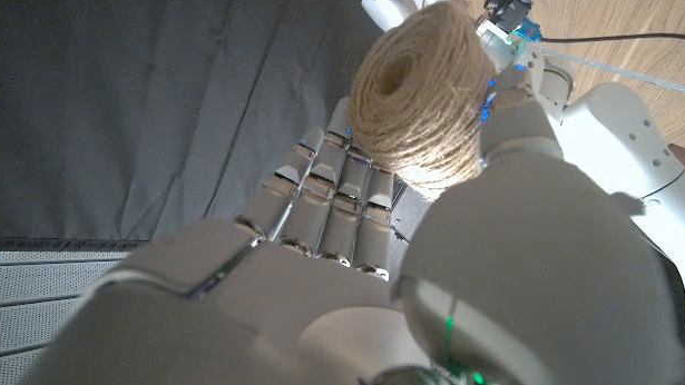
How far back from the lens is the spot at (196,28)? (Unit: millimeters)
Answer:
458 mm.
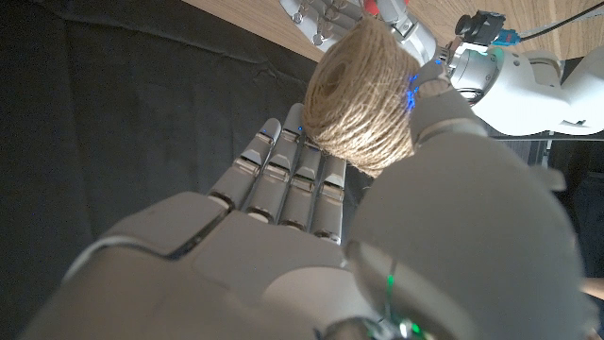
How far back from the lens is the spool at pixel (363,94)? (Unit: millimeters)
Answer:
101 mm.
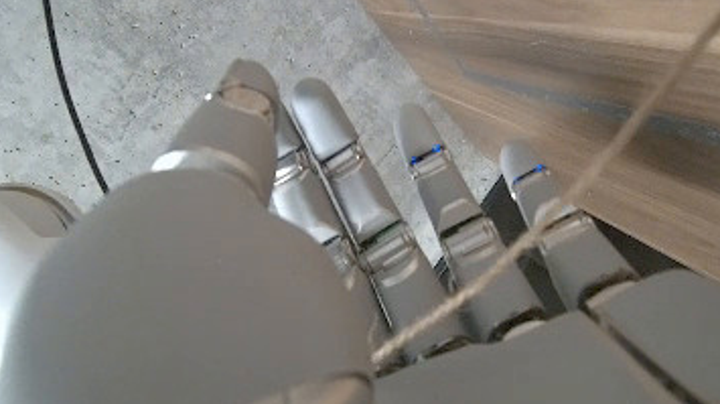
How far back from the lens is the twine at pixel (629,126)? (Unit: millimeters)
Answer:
352 mm.
